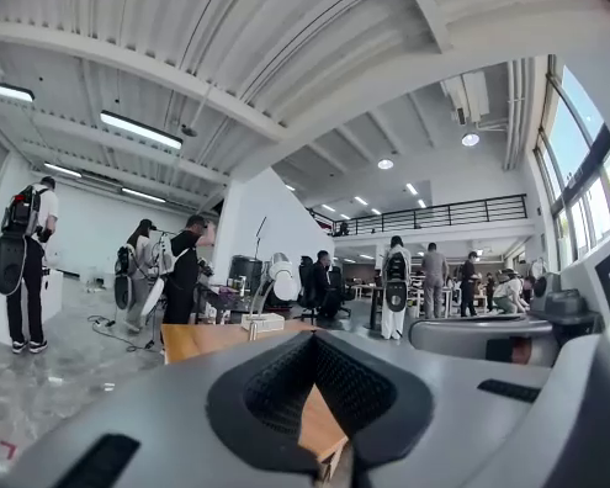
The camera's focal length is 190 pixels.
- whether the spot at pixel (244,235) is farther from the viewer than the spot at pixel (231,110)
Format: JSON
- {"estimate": true}
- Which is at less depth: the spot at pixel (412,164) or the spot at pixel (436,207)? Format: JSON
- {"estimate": "spot at pixel (436,207)"}
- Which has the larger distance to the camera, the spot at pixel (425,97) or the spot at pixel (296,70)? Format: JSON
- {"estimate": "spot at pixel (425,97)"}
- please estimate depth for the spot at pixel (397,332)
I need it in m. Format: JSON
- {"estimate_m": 2.56}
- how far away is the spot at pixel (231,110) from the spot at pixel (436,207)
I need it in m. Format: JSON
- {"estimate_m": 7.12}
